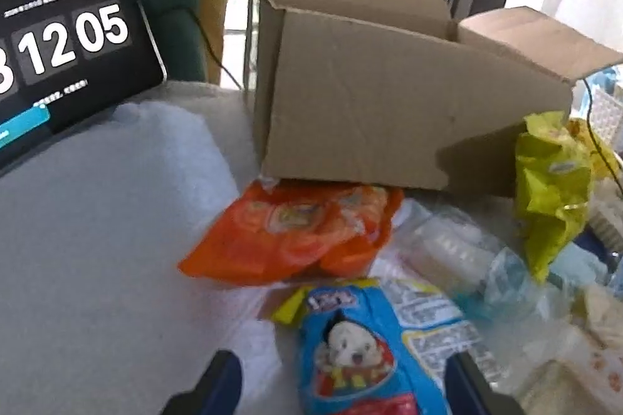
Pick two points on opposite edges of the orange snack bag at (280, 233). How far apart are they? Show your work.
Real size: about 9.2 cm
Endpoints: (207, 232), (389, 235)
Size in the image = sqrt((389 - 207)^2 + (235 - 232)^2) = 182 px
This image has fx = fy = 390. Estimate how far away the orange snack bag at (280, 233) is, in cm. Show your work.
Distance from the camera = focal length * real size / size in the image = 390 * 9.2 / 182 = 19.7 cm
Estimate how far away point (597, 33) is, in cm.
159.6
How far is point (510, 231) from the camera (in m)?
0.29
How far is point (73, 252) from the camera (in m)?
0.19
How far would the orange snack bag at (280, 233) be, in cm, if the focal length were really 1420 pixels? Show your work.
Distance from the camera = focal length * real size / size in the image = 1420 * 9.2 / 182 = 71.8 cm
